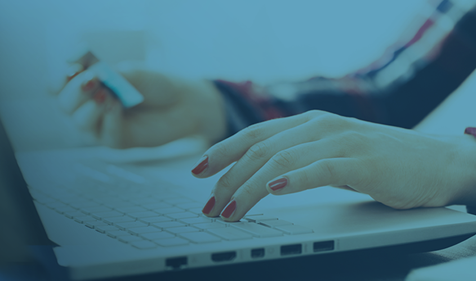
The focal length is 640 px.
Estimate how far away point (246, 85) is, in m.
0.725
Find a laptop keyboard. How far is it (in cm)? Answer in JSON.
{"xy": [151, 214], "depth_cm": 39.1}
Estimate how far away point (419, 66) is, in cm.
72.3
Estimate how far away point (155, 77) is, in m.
0.689
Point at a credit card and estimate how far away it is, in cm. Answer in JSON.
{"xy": [109, 78], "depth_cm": 60.2}
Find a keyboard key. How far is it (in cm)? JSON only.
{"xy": [257, 230], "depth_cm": 35.6}
